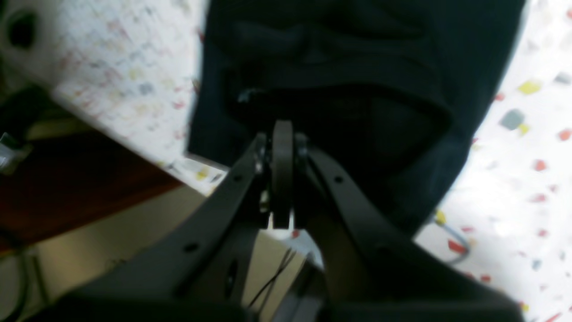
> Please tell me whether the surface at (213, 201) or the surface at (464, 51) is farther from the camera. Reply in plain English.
Of the surface at (213, 201) and the surface at (464, 51), the more remote from the camera is the surface at (464, 51).
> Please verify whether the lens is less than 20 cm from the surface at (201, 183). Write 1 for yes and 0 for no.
0
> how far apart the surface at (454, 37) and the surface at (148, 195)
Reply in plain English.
The distance of the surface at (454, 37) from the surface at (148, 195) is about 109.3 cm.
